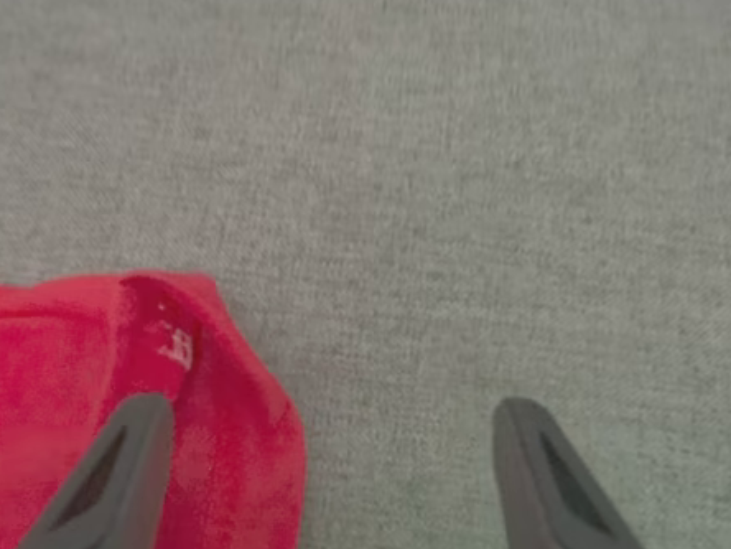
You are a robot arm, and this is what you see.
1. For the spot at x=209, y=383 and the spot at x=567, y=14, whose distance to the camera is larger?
the spot at x=567, y=14
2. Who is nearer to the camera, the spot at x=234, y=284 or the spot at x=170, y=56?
the spot at x=234, y=284
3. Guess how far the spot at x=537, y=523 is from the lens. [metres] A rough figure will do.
about 0.09 metres
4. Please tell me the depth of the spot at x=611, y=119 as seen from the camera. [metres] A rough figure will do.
about 0.18 metres
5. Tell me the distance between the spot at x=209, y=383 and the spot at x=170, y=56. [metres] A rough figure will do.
about 0.08 metres
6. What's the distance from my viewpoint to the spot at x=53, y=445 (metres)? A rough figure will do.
about 0.13 metres
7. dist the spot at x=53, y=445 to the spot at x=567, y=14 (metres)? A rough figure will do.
about 0.15 metres
